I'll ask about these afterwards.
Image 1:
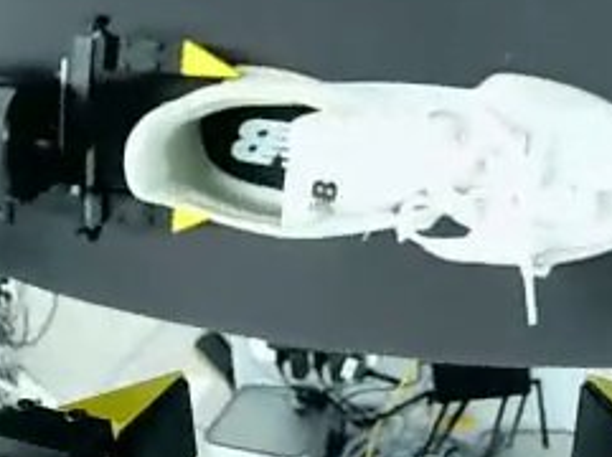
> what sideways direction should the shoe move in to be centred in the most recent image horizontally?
Left
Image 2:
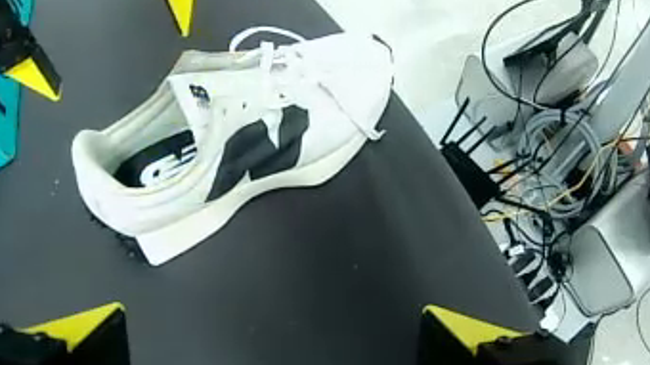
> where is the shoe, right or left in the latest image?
Left
